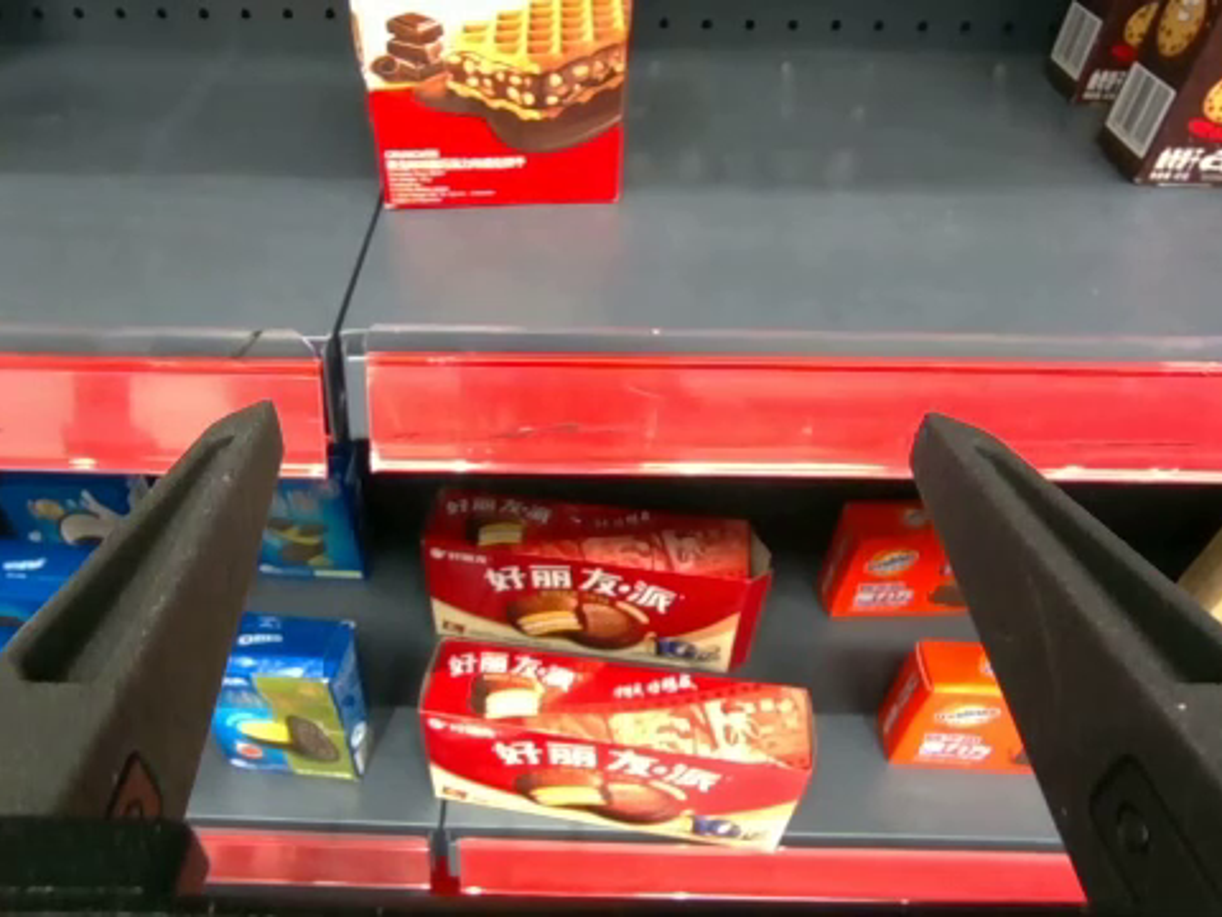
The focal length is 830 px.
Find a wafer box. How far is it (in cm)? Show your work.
Location: (492, 75)
Edges: (367, 104), (622, 104)
Span in the image = 622 - 367 = 255 px
True span ≈ 9.5 cm
Distance from the camera = focal length * true span / span in the image = 830 * 9.5 / 255 = 30.9 cm
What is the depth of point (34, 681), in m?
0.08
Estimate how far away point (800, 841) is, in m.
0.55
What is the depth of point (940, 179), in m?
0.35
